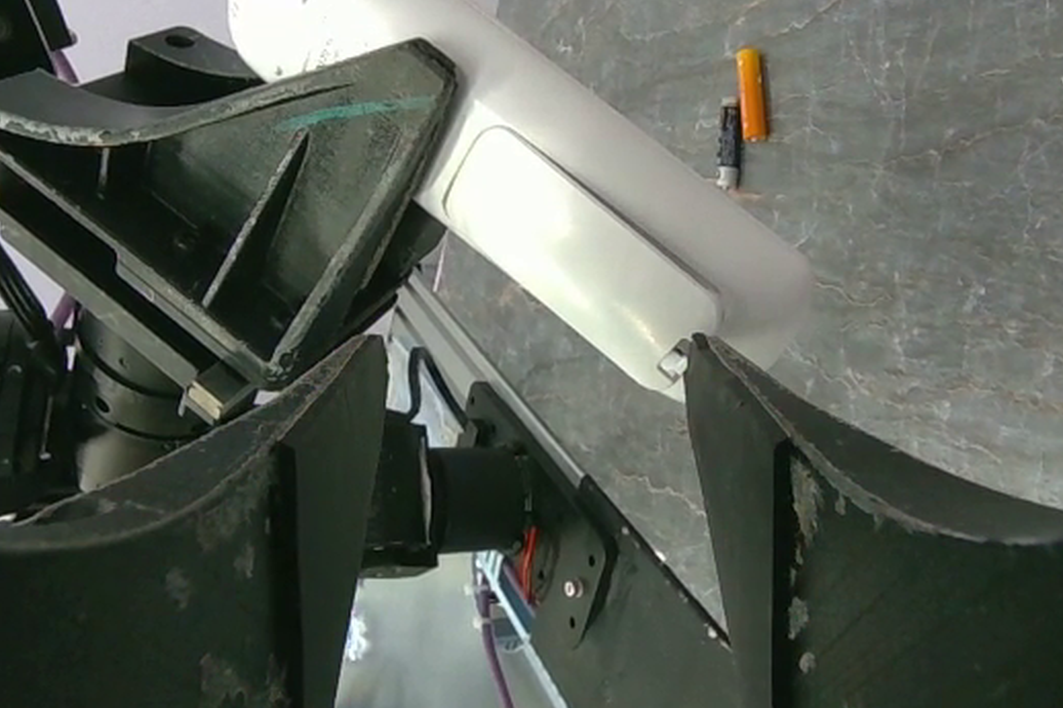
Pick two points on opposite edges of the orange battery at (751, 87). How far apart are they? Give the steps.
Actual size ≈ 4.4 cm
Edges: (748, 47), (757, 139)
Size in the image = √((757 - 748)² + (139 - 47)²) = 92 px
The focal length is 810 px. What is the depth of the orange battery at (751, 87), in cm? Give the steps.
Distance = focal length × actual size / size in the image = 810 × 4.4 / 92 = 38.7 cm
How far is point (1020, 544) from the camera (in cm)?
4.7
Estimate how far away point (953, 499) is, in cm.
7.5
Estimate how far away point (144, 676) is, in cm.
6.1
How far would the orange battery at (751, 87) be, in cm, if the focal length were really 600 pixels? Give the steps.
Distance = focal length × actual size / size in the image = 600 × 4.4 / 92 = 28.7 cm
